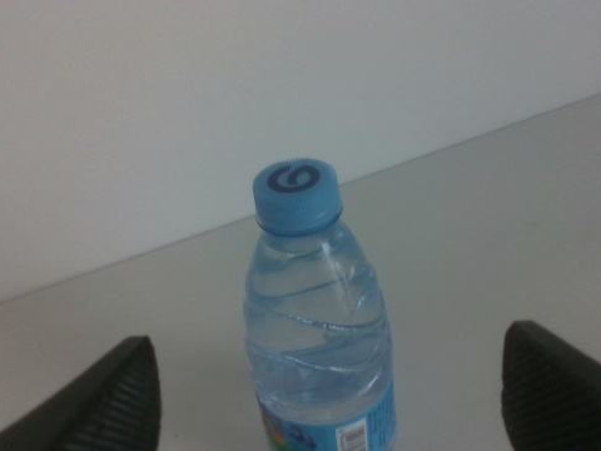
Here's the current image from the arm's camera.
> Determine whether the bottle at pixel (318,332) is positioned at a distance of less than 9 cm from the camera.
nope
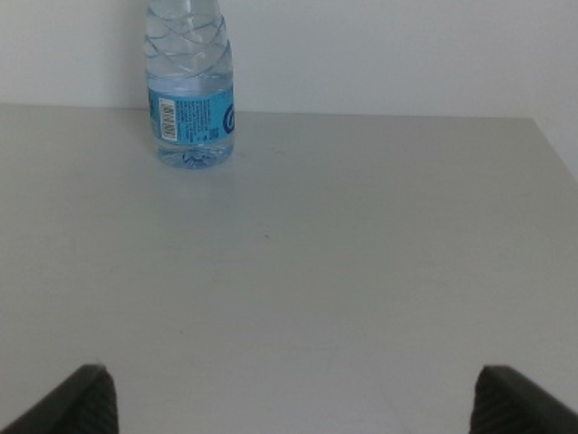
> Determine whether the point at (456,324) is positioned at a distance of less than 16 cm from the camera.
nope
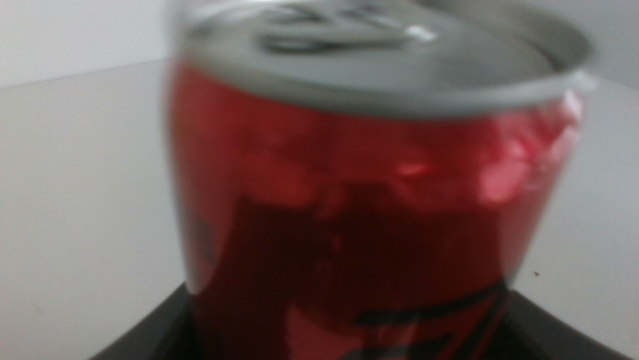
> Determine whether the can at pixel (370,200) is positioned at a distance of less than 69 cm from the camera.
yep
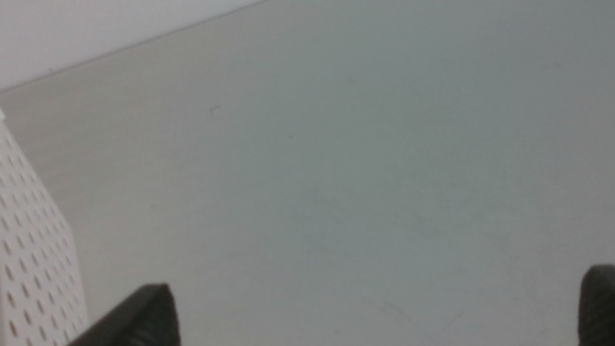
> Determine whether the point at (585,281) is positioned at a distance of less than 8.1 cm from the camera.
nope
